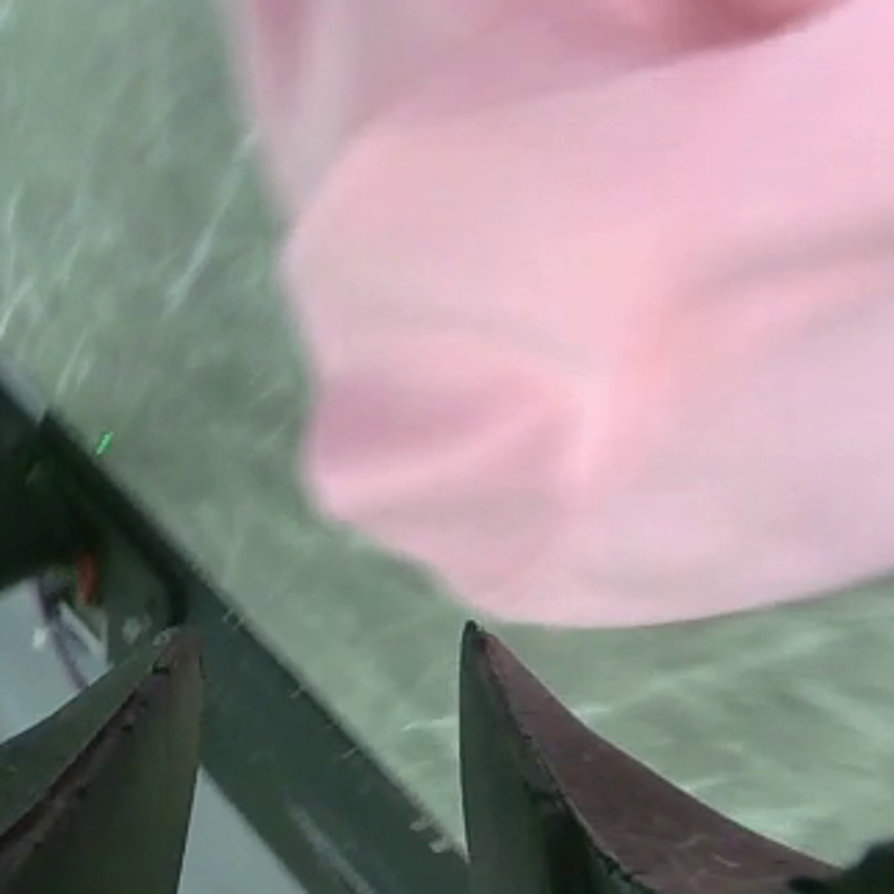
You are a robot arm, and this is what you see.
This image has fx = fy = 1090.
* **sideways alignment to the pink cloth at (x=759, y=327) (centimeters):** right: 8.3
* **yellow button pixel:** yellow button not found
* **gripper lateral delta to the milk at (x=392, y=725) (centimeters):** no milk visible
